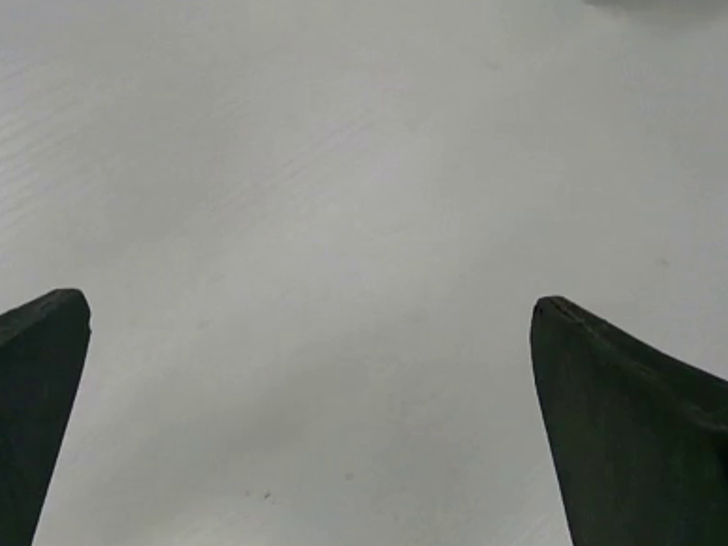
> I want to know how far the spot at (192, 192) is from the camera. [inches] Just the number.
11.4
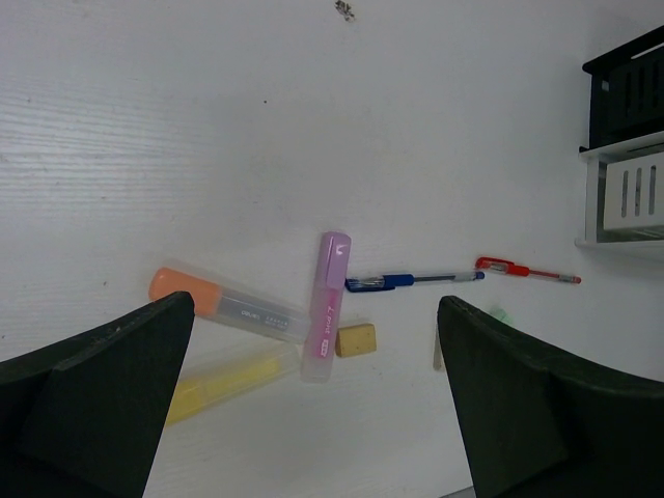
> I want to know how far the spot at (129, 269) is from the camera. [inches] Just the number.
10.7
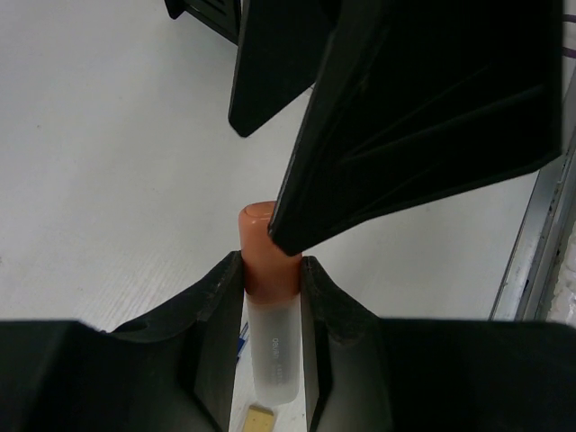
> I want to know how far the spot at (249, 15) is from the camera. [inches] Just the number.
5.6
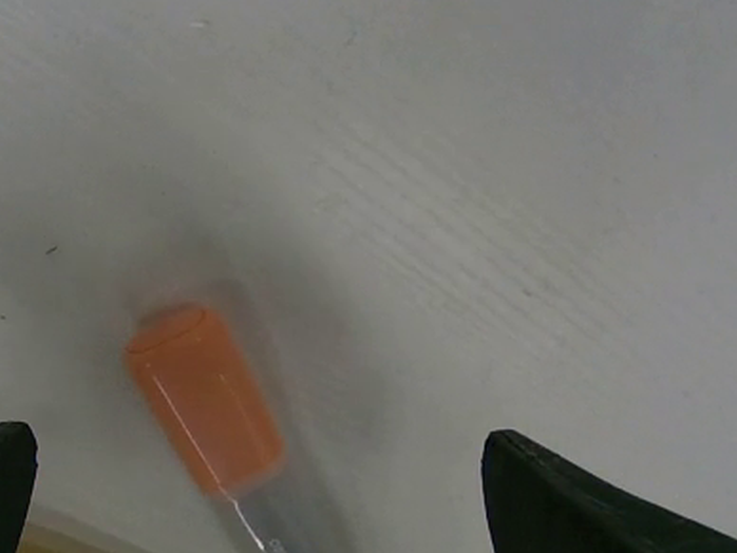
> I want to know how far the spot at (200, 171) is from the camera. [inches] Just the number.
6.2
